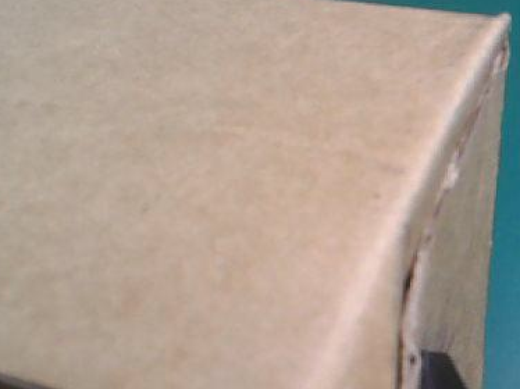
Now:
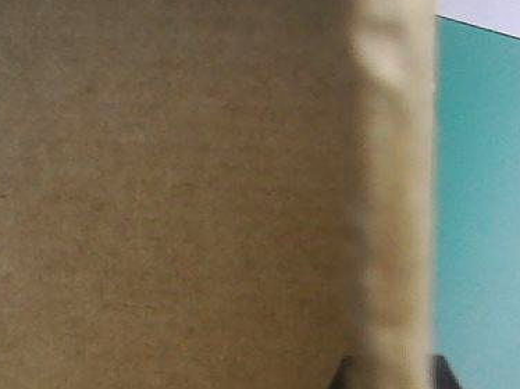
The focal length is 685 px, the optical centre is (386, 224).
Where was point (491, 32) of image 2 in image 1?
out of view
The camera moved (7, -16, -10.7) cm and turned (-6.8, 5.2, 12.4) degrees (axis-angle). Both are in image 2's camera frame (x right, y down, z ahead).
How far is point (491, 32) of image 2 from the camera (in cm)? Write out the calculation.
Same point in image 1: out of view, so can't triangulate
Estimated depth ≈ 56.3 cm
